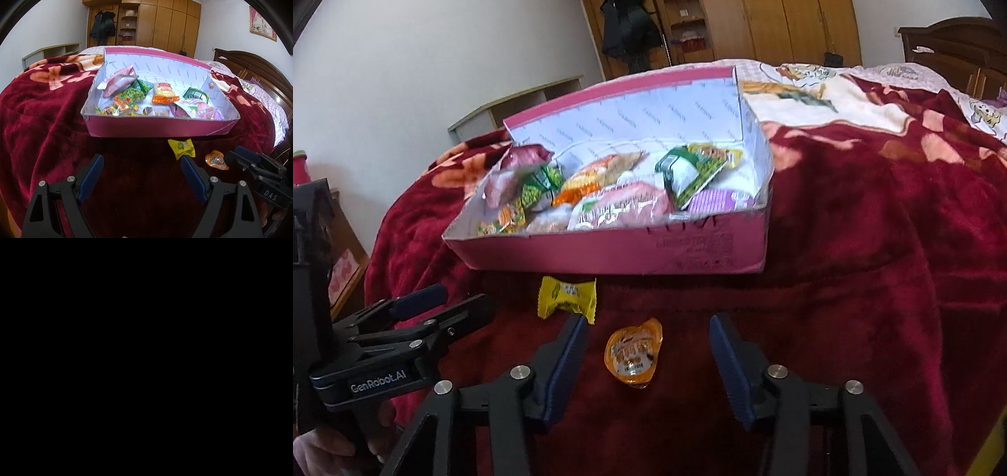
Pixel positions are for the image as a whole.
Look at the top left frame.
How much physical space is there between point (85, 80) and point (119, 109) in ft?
0.502

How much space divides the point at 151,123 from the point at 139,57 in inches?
6.66

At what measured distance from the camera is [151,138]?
0.173 meters

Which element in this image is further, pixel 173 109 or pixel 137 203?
pixel 173 109

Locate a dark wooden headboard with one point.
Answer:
(256, 67)

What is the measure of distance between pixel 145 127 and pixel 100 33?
3294 millimetres

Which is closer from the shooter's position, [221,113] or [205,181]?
[205,181]

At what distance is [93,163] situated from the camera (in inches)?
3.39

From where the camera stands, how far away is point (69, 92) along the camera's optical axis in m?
0.191

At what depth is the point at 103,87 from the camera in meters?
0.166

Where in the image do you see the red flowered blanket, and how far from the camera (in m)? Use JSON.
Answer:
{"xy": [45, 119], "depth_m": 0.133}

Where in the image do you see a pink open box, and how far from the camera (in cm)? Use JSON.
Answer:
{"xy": [155, 128], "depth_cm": 14.8}

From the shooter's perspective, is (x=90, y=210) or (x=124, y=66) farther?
(x=124, y=66)

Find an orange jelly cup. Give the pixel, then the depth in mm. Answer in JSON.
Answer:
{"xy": [216, 162], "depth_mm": 150}

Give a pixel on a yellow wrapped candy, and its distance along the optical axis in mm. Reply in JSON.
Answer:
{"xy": [181, 149], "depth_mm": 158}

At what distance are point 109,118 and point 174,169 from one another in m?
0.112

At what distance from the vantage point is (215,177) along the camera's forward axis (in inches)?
2.64

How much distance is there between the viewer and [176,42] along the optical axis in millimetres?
2350

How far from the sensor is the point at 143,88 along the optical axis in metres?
0.210

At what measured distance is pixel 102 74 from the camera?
21.2 cm

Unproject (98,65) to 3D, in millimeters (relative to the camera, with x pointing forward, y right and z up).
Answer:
(448, -217, 250)

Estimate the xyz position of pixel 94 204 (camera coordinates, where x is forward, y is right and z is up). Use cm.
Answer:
(8.9, -5.8, -9.5)
